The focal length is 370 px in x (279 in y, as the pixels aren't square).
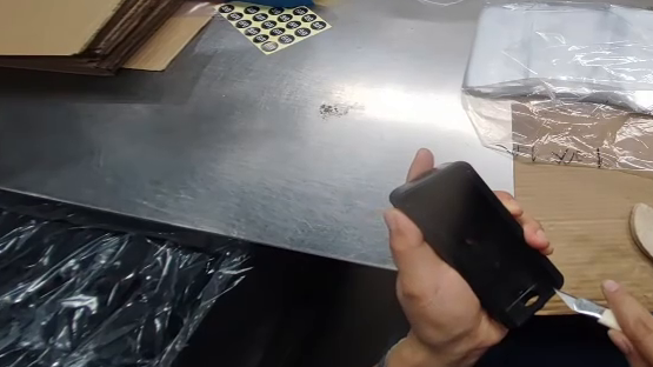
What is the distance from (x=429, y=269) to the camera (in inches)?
8.18

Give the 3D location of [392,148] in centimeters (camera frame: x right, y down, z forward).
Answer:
(5.7, -4.3, 41.7)

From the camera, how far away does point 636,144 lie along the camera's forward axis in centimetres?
30.4

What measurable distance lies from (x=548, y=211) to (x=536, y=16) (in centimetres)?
30.2

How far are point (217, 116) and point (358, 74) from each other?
15.8cm

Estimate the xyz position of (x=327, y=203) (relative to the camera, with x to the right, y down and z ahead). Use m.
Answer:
(0.001, 0.026, 0.432)

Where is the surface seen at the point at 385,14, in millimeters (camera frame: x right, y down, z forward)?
(51, -278, 466)

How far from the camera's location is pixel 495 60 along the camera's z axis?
0.371m

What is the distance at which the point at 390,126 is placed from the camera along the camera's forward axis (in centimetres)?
42.4

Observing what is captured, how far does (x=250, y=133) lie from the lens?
0.489 metres

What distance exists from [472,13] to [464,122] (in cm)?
19.9

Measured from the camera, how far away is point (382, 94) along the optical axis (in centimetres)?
43.9

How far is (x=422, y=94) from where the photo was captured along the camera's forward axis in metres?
0.417

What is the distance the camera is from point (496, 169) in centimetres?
36.8

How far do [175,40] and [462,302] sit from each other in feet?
1.775

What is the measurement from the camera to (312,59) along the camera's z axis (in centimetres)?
49.2
